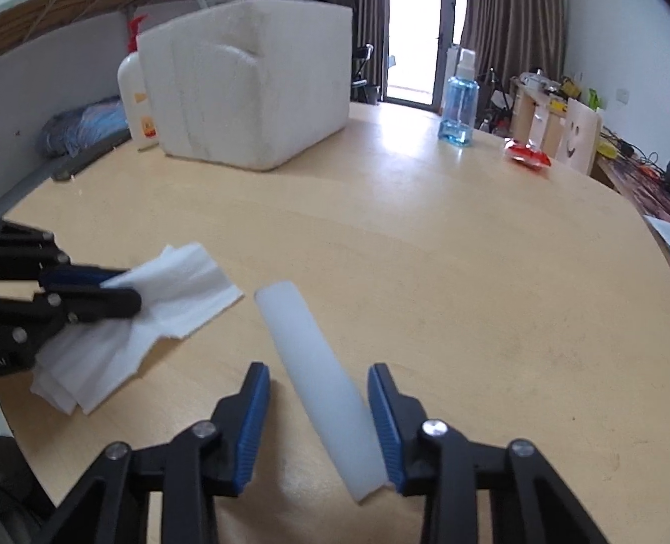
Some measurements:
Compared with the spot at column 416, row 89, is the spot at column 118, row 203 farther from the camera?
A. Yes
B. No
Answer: B
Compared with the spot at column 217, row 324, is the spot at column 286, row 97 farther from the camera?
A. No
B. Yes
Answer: B
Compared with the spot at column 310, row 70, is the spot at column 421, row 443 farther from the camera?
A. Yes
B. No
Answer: B
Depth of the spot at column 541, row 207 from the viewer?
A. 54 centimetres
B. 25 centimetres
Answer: B
